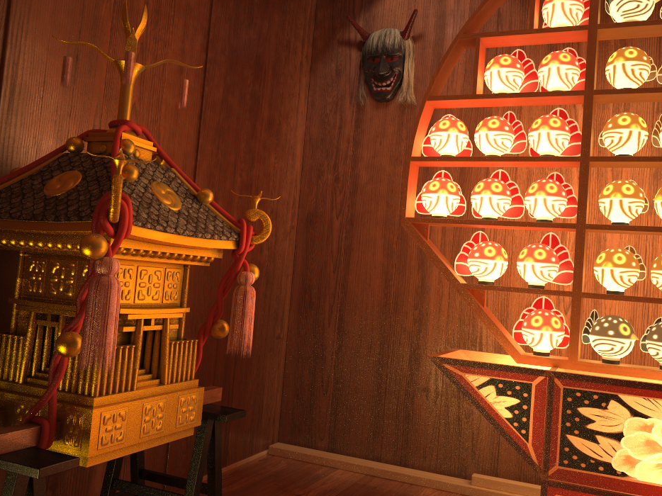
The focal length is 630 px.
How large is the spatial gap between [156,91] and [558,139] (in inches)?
54.2

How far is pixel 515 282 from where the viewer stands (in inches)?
104

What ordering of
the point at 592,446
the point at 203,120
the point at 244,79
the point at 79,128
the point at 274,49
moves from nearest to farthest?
the point at 592,446 → the point at 79,128 → the point at 203,120 → the point at 244,79 → the point at 274,49

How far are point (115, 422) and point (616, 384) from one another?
4.43ft

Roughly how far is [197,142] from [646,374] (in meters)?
1.76

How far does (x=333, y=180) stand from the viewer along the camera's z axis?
10.1 ft

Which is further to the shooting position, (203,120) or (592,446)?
(203,120)

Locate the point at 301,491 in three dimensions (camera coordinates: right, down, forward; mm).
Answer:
(-114, 960, 2493)

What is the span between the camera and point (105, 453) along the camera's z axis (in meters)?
1.43

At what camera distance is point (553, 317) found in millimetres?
2001

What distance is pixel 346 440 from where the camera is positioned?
2.93 meters

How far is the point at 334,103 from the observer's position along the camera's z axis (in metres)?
3.10

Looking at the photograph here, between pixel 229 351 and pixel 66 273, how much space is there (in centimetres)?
46

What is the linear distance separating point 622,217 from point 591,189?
0.65 metres

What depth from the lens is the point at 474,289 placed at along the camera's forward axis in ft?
7.03

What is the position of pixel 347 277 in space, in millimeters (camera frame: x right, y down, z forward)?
(81, 140, 2996)

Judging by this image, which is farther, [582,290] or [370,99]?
[370,99]

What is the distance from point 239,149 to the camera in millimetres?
2666

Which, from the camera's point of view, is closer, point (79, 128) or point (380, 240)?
point (79, 128)

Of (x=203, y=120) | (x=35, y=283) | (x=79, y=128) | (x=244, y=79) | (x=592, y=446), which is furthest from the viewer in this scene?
(x=244, y=79)

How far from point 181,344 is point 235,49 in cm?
142

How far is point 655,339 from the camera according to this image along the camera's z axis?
6.07 feet

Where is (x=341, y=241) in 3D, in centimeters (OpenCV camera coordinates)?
(5, -3, 302)
